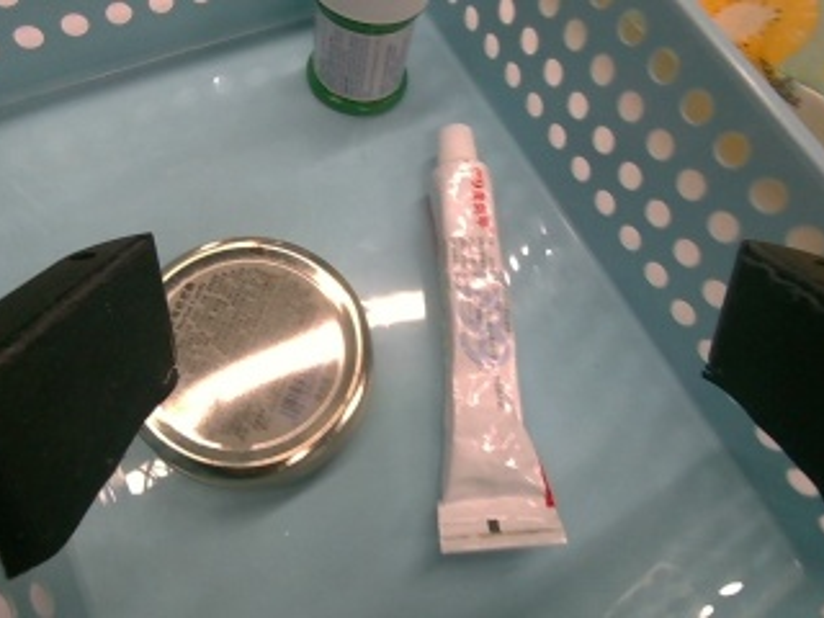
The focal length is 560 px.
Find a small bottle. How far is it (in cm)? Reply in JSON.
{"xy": [361, 57], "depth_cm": 19.0}
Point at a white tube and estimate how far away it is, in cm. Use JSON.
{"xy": [487, 387], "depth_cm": 16.6}
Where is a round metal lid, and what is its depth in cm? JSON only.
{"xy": [258, 361], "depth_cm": 15.1}
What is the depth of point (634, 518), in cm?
17.5
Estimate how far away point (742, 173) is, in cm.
14.4
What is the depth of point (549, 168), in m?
0.208
